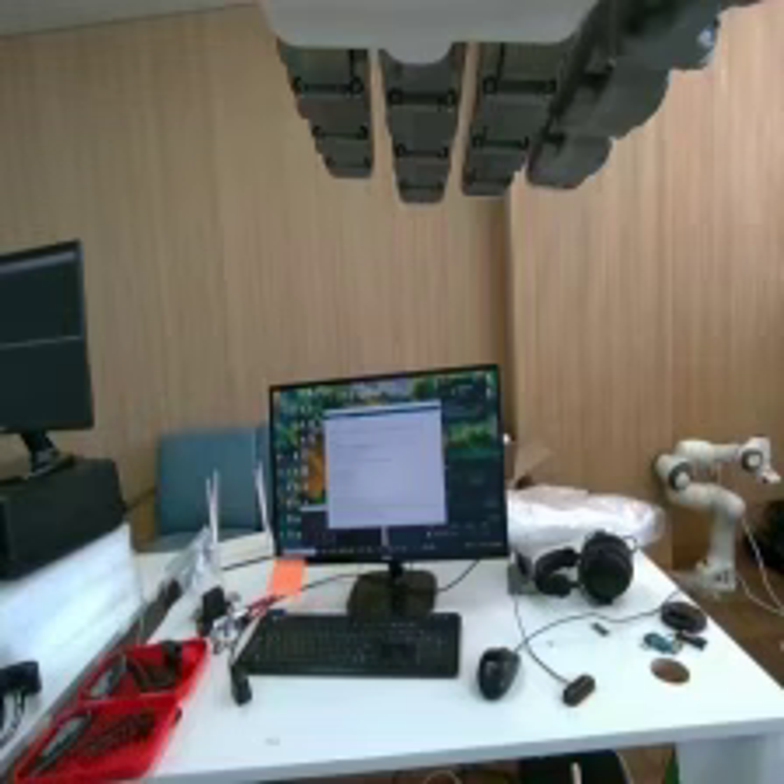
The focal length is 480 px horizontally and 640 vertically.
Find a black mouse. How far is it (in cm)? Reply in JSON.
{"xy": [498, 673], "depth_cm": 82.4}
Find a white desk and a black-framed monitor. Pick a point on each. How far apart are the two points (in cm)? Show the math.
White desk: at (351, 719), depth ≈ 81.0 cm
Black-framed monitor: at (390, 463), depth ≈ 110.5 cm
Gap in the image plane ≈ 30.0 cm
Depth gap = 110.5 − 81.0 = 29.5 cm
Distance = √(gap in the image plane² + depth gap²) = √(30.0² + 29.5²) = 42.1 cm
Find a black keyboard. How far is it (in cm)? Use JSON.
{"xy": [351, 645], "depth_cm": 96.2}
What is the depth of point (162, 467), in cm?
266.5
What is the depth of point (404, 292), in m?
2.839
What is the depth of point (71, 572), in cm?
112.3
